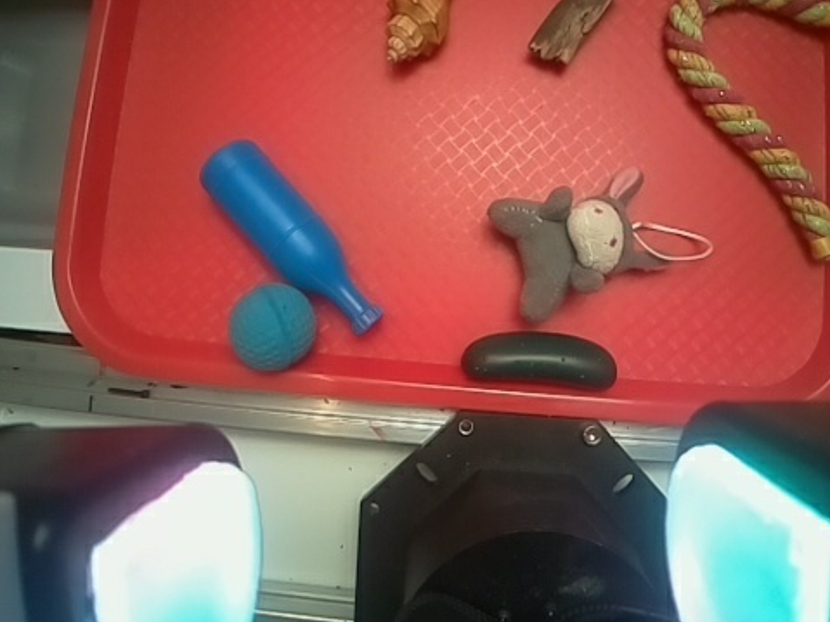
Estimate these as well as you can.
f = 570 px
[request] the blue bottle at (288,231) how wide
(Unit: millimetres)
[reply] 32
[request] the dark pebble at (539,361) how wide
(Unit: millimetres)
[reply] 23
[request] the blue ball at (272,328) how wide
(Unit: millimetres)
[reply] 41
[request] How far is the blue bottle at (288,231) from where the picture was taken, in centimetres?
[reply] 26.7
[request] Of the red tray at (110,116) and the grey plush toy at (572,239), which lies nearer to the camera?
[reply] grey plush toy
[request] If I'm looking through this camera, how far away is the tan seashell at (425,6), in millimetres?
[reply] 278
